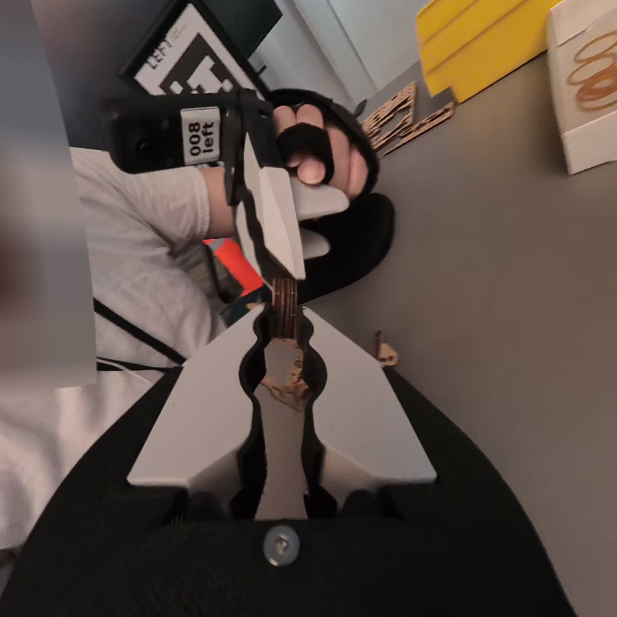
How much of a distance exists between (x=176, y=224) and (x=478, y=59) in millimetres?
385

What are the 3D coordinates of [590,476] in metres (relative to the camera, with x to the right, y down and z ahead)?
(0.121, 0.074, 0.138)

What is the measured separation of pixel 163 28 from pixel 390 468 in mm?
935

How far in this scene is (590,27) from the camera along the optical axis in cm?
30.7

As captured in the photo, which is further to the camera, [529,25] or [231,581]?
[529,25]

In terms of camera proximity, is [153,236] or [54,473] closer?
[54,473]

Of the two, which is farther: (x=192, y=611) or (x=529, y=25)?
(x=529, y=25)

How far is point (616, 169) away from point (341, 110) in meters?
0.18

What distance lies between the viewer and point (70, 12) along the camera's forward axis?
1125 mm

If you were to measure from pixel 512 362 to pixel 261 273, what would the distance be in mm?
155

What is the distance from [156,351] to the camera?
0.35 meters

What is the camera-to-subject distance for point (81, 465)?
6.1 cm

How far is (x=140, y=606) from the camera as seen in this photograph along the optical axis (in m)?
0.04

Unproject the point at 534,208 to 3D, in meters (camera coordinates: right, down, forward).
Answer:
(0.158, -0.069, 0.238)

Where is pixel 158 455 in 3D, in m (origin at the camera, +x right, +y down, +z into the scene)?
(-0.034, 0.033, 0.064)

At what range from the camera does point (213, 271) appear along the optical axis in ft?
7.52

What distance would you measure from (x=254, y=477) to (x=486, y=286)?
233mm

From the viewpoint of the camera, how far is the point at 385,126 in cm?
48.5

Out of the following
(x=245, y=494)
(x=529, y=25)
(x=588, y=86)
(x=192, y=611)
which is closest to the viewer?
(x=192, y=611)

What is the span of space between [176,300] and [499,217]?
1.132 ft

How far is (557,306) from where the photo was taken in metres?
0.19

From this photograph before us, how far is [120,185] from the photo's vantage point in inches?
14.80

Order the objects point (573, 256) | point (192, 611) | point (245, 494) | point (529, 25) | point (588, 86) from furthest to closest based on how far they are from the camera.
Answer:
1. point (529, 25)
2. point (588, 86)
3. point (245, 494)
4. point (573, 256)
5. point (192, 611)
